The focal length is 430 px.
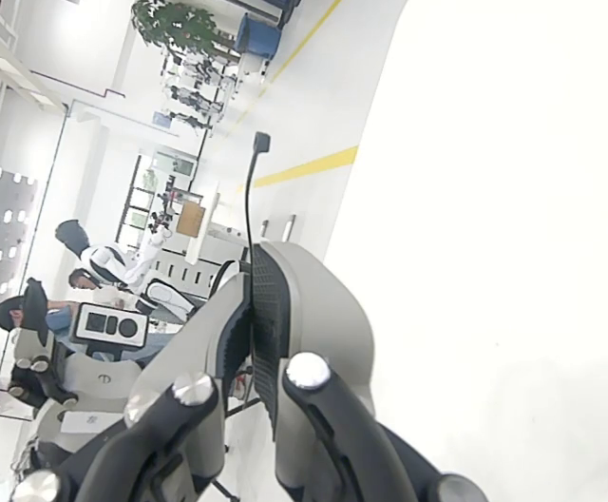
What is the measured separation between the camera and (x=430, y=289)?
35.3cm

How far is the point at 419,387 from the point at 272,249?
0.25 meters

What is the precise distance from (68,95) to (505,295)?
7.61 meters

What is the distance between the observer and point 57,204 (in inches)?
249.87

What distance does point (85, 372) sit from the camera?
0.28m

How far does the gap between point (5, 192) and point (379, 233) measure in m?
7.43

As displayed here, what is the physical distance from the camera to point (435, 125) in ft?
1.40

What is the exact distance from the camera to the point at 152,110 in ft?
21.78

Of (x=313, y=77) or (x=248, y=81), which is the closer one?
(x=313, y=77)

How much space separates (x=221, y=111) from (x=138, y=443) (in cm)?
695.3

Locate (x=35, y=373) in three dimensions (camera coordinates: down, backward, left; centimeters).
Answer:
(7.9, -24.7, 17.4)

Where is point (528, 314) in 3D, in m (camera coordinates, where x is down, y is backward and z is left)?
(0.038, -0.266, -0.129)

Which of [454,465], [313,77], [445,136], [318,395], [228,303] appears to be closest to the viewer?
[318,395]

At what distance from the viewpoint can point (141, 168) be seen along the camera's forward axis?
6.63 metres

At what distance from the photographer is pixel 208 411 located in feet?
0.26

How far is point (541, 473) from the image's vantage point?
0.753ft

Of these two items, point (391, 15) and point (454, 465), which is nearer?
point (454, 465)
